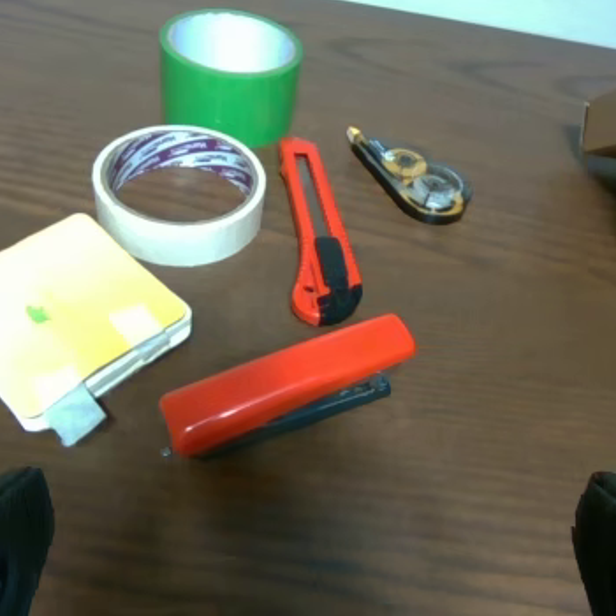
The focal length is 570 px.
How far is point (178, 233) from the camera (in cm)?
28.2
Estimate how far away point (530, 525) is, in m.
0.241
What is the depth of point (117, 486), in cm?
22.0
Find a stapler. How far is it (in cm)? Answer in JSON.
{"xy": [303, 384], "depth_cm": 23.5}
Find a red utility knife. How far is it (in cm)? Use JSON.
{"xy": [328, 282], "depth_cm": 28.4}
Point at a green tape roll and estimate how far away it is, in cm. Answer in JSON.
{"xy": [229, 51], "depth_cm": 37.1}
